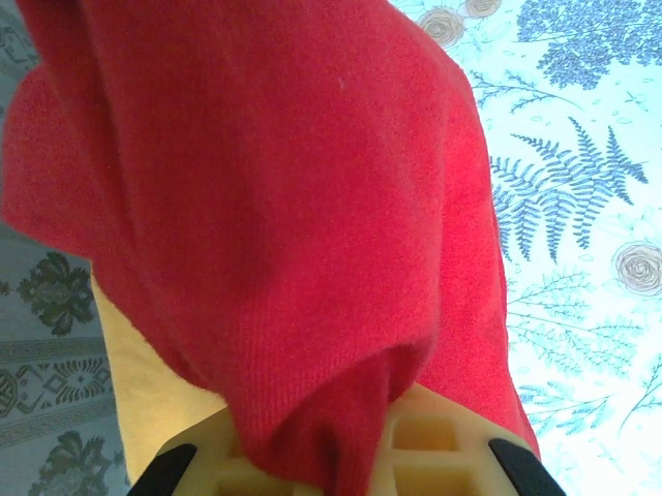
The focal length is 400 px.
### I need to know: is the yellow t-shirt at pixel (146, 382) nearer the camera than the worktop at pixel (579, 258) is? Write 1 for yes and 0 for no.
1

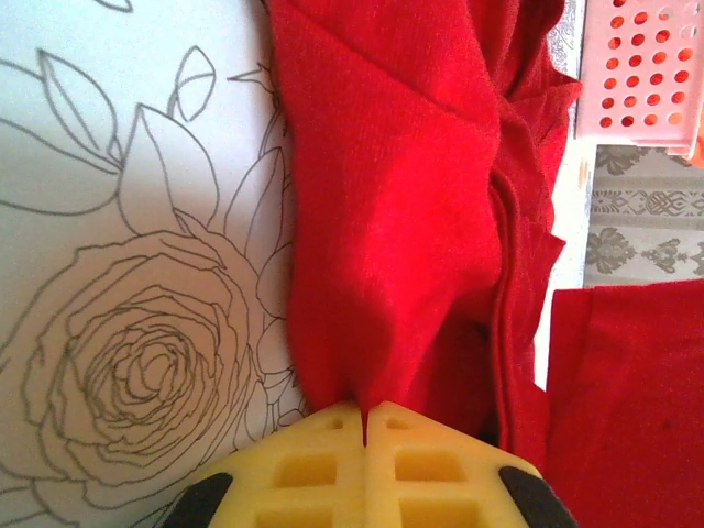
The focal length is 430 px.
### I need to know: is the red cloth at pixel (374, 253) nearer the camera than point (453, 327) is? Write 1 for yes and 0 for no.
1

